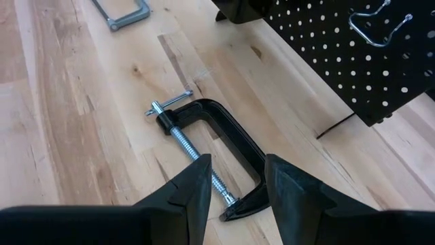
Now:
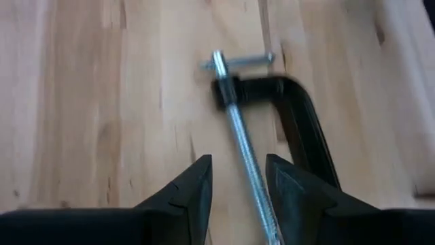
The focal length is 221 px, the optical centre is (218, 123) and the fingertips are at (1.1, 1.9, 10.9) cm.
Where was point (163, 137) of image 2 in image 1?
[138, 165]
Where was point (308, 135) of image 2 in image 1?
[228, 127]
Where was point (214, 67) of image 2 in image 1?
[154, 110]
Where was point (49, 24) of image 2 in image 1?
[47, 125]
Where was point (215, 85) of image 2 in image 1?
[158, 119]
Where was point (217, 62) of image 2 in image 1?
[155, 107]
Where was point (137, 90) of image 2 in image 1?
[112, 142]
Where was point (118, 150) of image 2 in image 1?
[112, 182]
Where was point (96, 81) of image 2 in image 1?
[85, 147]
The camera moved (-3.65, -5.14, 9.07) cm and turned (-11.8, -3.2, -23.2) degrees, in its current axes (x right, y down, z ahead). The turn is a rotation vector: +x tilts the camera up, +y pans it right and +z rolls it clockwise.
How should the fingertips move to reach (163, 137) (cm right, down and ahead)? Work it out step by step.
In image 1: (138, 165)
Lens distortion: small
Without the rotation = (138, 165) rotated by (11.8, 3.2, 23.2) degrees = (151, 88)
Parallax in y = 88 - 137 = -49 px
Pixels from centre = 88 - 123 = -35 px
Depth = (focal length * move down - pixels from centre * move ahead) / parallax = (221 * (-5.14) - (-35) * 9.07) / (-49) = (-1135.94 - (-317.45)) / (-49) = -818.49 / (-49) = 16.7 cm
Right of the camera = (x - centre x) * depth / focal length = (163 - 218) * 16.7 / 221 = -4.2 cm
Down from the camera = (y - centre y) * depth / focal length = (137 - 123) * 16.7 / 221 = 1.1 cm
Offset = (right, down, depth) - fingertips = (-4.2, 1.1, 16.7) - (1.1, 1.9, 10.9) = (-5.3, -0.8, 5.8) cm
Between the fingers? no
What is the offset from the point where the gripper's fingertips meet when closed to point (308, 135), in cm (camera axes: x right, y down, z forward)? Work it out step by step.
In image 1: (228, 127)
Lens distortion: small
Without the rotation = (228, 127) rotated by (11.8, 3.2, 23.2) degrees = (247, 88)
Parallax in x = 247 - 308 = -61 px
Pixels from centre = 247 - 218 = 29 px
Depth = (focal length * move right - pixels from centre * move ahead) / parallax = (221 * (-3.65) - 29 * 9.07) / (-61) = (-806.65 - 263.03) / (-61) = -1069.68 / (-61) = 17.5 cm
Right of the camera = (x - centre x) * depth / focal length = (308 - 218) * 17.5 / 221 = 7.1 cm
Down from the camera = (y - centre y) * depth / focal length = (135 - 123) * 17.5 / 221 = 1.0 cm
Offset = (right, down, depth) - fingertips = (7.1, 1.0, 17.5) - (1.1, 1.9, 10.9) = (6.0, -0.9, 6.6) cm
Between the fingers? no
